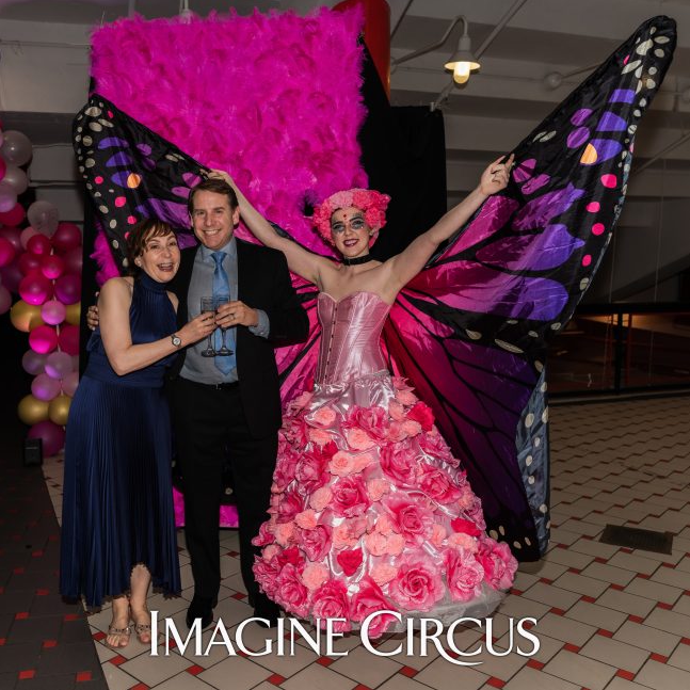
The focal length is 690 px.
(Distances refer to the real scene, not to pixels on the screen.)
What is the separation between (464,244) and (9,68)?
473 cm

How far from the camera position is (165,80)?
310cm

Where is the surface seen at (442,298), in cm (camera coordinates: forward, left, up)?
(254, -35, 17)

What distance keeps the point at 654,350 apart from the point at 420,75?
160 inches

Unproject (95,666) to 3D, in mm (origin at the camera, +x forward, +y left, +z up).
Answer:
(2475, 889, -1144)

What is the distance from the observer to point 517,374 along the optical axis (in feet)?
7.69

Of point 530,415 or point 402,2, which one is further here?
point 402,2

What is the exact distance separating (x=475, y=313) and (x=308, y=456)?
30.9 inches

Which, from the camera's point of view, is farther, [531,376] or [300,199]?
[300,199]

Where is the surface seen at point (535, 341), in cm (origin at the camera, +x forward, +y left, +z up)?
(227, -62, 1)

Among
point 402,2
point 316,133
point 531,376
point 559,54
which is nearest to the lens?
point 531,376

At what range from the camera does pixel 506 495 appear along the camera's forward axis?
2.47 m

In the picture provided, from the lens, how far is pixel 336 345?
103 inches

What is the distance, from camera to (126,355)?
2.26 metres

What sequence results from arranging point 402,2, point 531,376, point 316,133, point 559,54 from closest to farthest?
point 531,376
point 316,133
point 402,2
point 559,54

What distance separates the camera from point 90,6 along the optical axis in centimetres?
514

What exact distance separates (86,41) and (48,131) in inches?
59.8

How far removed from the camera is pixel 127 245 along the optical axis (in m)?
2.47

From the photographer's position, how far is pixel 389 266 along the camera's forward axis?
8.42 ft

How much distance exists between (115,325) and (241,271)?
49 cm

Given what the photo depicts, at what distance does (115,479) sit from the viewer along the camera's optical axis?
7.71 ft

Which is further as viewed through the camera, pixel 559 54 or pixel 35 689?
pixel 559 54

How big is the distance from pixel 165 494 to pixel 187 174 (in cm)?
120
